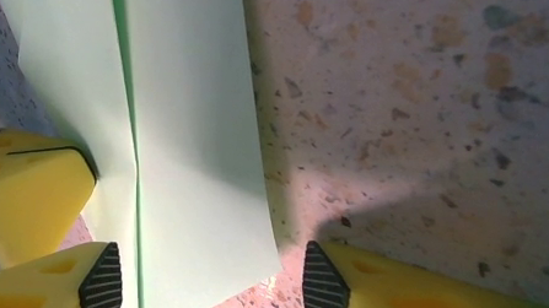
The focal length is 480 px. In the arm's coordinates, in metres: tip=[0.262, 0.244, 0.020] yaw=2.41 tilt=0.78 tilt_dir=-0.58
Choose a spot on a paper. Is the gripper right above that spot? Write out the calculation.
Paper: pixel (166, 76)
Where the gripper would land: (257, 225)
Error right in the picture ≈ -0.024 m
Error up in the picture ≈ 0.027 m
Picture right, in the arm's axes = (cos(yaw), sin(yaw)) = (cos(2.41), sin(2.41)) = (-0.744, 0.668)
Picture up, in the arm's axes = (-sin(yaw), cos(yaw)) = (-0.668, -0.744)
Move = error right * picture right + error up * picture up = -0.024 * (-0.744, 0.668) + 0.027 * (-0.668, -0.744) = (0.000, -0.036) m
Goal = tip + move = (0.262, 0.244) + (0.000, -0.036) = (0.262, 0.208) m
Length of the move = sqrt(0.000^2 + (-0.036)^2) = 0.036 m
Lined up (within 0.02 m)? 0.036 >= 0.02, so no
